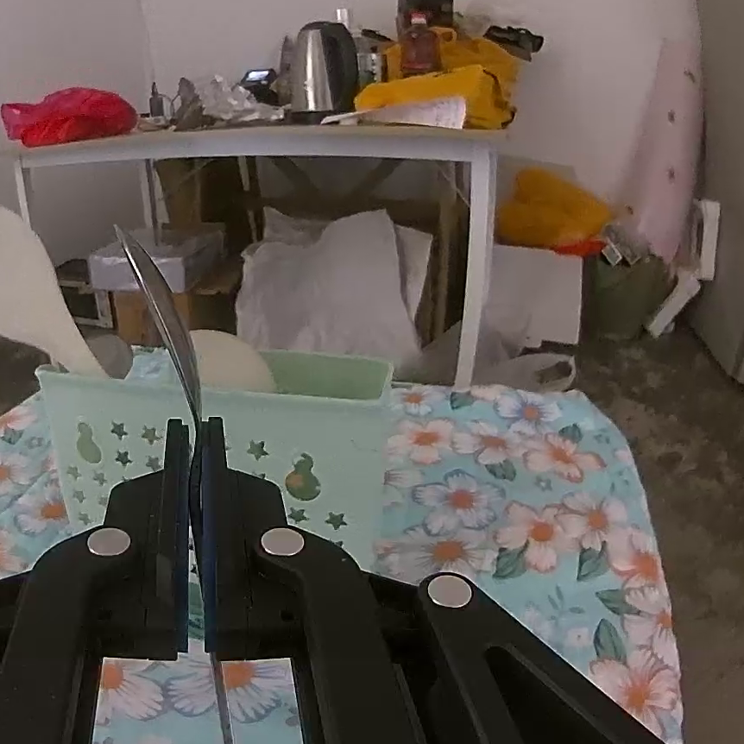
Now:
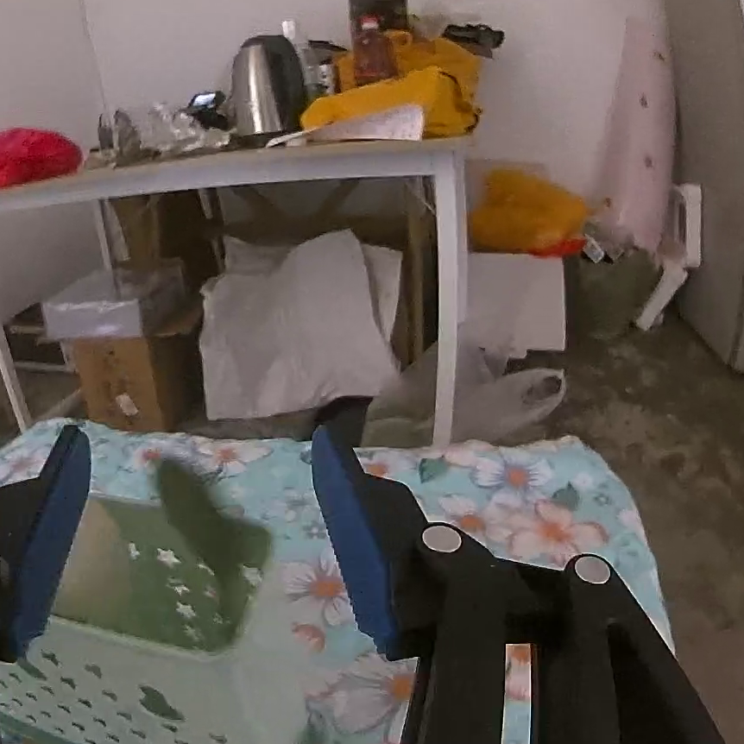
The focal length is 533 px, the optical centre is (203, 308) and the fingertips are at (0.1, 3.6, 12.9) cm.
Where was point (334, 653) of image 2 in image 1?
[389, 524]
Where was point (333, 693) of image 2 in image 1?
[388, 555]
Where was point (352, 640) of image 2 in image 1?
[402, 517]
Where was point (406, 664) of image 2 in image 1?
[446, 536]
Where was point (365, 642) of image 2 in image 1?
[412, 519]
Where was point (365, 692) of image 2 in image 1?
[414, 555]
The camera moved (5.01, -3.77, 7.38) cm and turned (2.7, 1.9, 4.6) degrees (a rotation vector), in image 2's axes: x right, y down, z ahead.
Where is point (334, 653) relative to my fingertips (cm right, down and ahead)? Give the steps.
In image 1: (389, 524)
Lens distortion: too large to triangulate
Depth: about 23.1 cm
Right of the camera: about 6.9 cm
Down from the camera: about 18.2 cm
Offset = (right, down, depth) - fingertips = (6.9, 18.2, 23.1) - (0.1, 3.6, 12.9) = (6.8, 14.6, 10.2) cm
If I closed now, would that point be between the fingertips? no
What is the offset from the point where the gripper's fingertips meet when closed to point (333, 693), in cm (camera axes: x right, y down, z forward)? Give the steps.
In image 1: (388, 555)
Lens distortion: too large to triangulate
Depth: about 20.7 cm
Right of the camera: about 6.4 cm
Down from the camera: about 19.1 cm
Offset = (right, down, depth) - fingertips = (6.4, 19.1, 20.7) - (0.1, 3.6, 12.9) = (6.3, 15.5, 7.8) cm
If I closed now, would that point be between the fingertips? no
